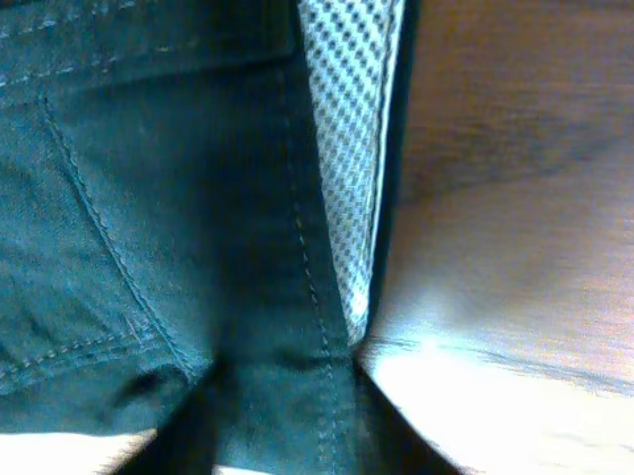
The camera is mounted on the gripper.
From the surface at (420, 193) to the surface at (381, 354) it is 3.8 cm.
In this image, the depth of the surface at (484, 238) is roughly 7.5 cm.
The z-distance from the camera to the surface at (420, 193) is 7.1 cm.
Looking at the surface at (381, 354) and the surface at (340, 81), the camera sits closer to the surface at (340, 81).
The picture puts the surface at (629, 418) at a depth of 9.3 cm.
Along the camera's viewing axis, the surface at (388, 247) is 7.7 cm out.
